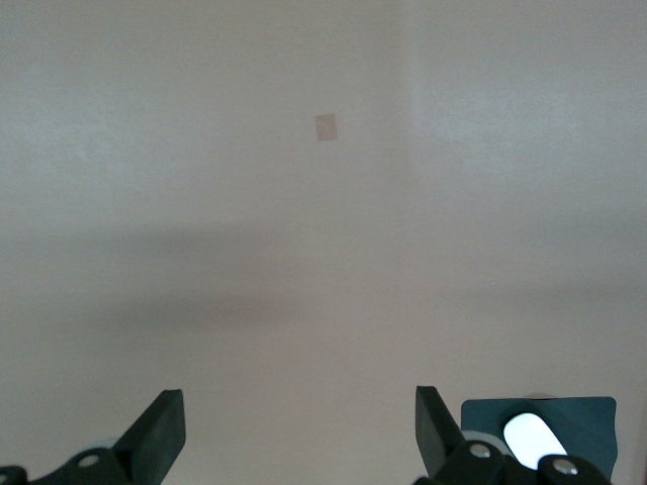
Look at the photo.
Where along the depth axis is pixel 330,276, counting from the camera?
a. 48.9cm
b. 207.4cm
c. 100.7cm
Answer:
a
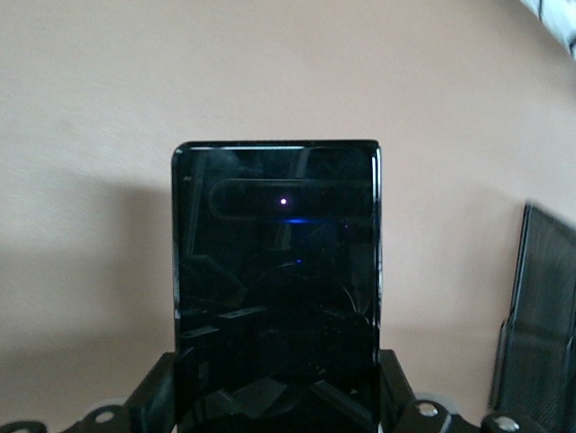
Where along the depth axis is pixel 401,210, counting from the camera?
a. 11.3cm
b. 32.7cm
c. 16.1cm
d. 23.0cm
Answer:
b
